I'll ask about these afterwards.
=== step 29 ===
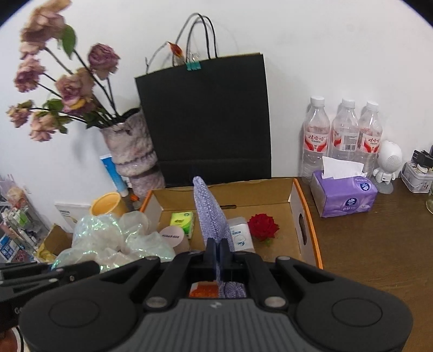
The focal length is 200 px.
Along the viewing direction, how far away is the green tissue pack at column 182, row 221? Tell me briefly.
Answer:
Looks like 44 centimeters.
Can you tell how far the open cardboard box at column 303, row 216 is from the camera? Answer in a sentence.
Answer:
I'd say 34 centimeters.
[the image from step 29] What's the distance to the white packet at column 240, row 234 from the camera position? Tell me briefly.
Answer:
Somewhere near 35 centimeters.
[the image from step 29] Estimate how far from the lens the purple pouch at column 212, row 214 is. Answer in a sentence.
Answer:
It's 14 centimeters away.
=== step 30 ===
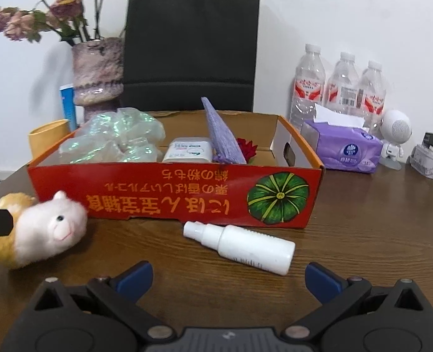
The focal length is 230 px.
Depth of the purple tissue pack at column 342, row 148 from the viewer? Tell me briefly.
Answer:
Close to 35 centimeters.
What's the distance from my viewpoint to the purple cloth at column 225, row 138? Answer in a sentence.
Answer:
I'd say 27 centimeters.
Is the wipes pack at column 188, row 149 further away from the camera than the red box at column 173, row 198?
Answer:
Yes.
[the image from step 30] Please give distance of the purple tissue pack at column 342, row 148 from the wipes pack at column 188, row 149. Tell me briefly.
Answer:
Best guess: 25 centimeters.
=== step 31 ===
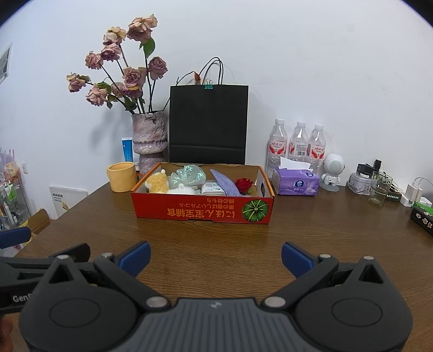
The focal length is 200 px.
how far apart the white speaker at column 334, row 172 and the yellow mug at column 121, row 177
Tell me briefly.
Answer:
Around 72 centimeters.
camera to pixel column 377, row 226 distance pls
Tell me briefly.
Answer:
43 centimeters, roughly.
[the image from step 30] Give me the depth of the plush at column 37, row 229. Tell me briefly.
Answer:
Roughly 16 centimeters from the viewpoint.
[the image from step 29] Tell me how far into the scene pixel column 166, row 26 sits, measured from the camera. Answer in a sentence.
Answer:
Pixel column 166, row 26 sits about 33 centimeters away.
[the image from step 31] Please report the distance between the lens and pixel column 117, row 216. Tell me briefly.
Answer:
Looks like 47 centimeters.
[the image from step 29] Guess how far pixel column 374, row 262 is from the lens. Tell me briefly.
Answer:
Around 28 centimeters.
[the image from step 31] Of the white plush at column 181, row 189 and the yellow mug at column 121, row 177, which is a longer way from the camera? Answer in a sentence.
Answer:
The yellow mug is further away.
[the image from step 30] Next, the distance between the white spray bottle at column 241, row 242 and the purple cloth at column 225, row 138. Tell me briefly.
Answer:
About 13 centimeters, straight-line.
